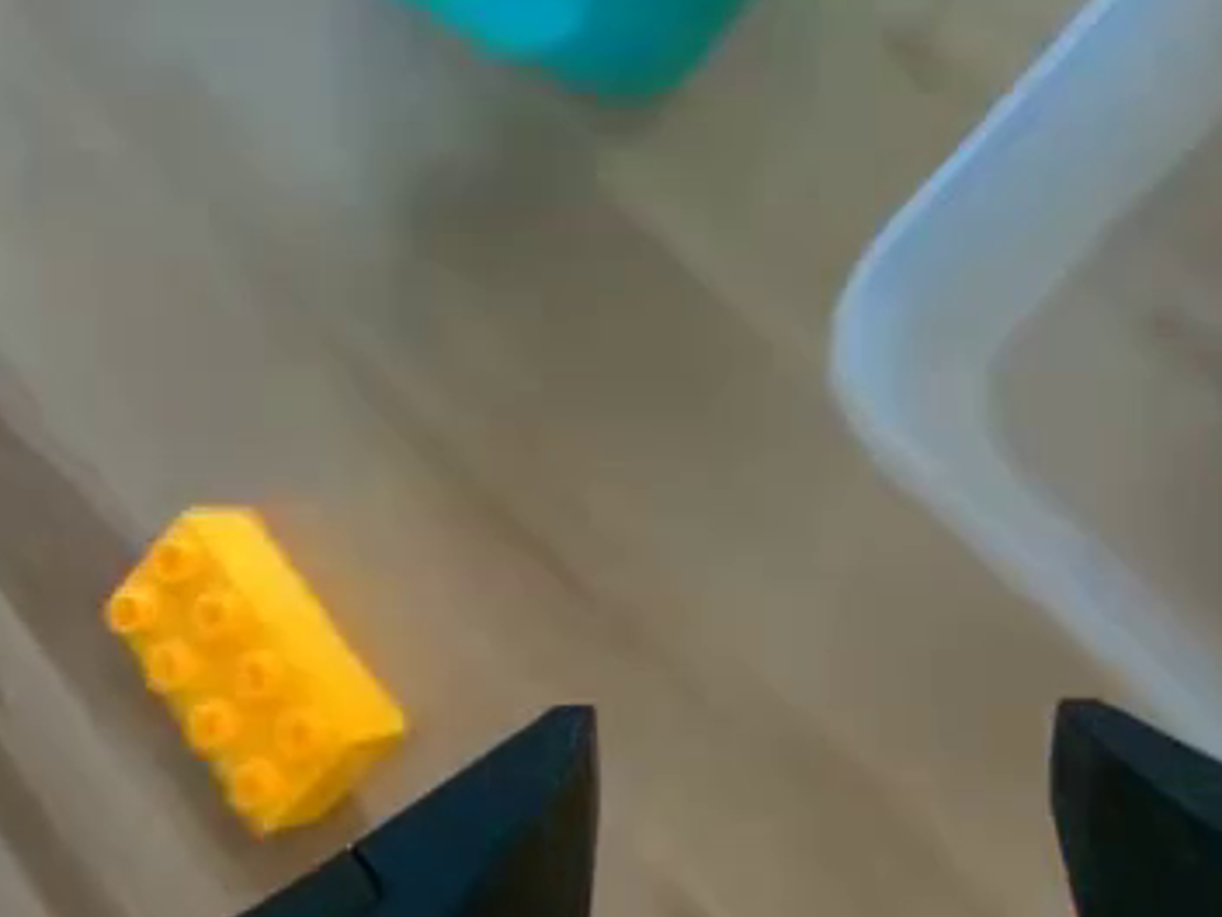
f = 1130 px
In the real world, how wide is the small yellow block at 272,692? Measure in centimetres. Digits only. 3.7
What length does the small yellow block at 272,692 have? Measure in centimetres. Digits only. 6.6
